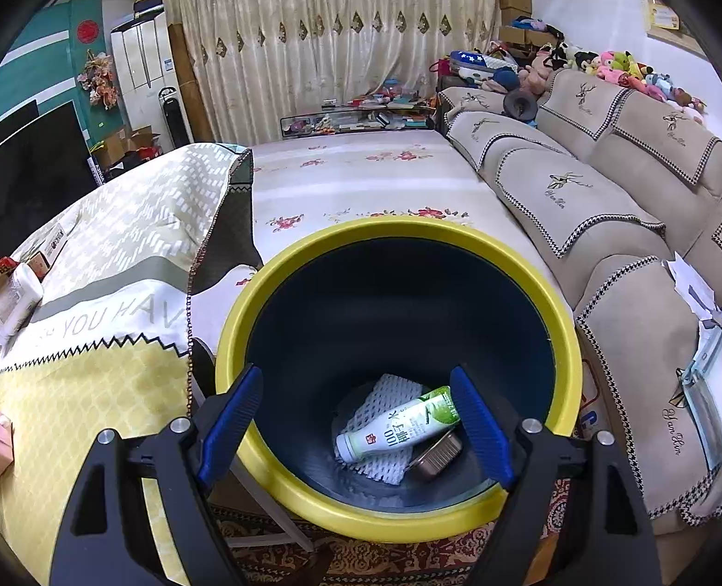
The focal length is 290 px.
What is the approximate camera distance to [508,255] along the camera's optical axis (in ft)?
0.641

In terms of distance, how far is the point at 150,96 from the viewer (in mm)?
1371

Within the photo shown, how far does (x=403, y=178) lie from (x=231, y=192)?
111.0cm

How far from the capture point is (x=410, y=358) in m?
0.314

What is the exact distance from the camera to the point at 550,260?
30.56 inches

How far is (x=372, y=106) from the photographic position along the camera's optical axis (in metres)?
1.929

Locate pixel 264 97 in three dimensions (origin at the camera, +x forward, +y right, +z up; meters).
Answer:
(2.017, -0.862, 1.767)

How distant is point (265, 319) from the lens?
19.5 centimetres

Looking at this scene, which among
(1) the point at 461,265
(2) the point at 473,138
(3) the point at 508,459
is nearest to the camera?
(3) the point at 508,459

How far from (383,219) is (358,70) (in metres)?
2.561

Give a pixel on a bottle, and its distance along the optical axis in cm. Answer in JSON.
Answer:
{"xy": [400, 427], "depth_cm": 28.5}

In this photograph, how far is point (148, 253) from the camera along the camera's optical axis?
0.161m

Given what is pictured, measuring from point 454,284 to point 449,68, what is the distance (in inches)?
91.86

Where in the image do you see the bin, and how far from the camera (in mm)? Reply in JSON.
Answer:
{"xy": [396, 515], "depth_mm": 98}

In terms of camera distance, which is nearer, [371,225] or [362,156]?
[371,225]

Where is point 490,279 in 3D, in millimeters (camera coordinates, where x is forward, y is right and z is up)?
(212, 104, 11)

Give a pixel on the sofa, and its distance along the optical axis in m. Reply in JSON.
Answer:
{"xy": [590, 214], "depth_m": 0.600}

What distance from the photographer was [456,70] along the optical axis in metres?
1.508

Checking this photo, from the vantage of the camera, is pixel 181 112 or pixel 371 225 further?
pixel 181 112

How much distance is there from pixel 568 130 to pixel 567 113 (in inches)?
4.58
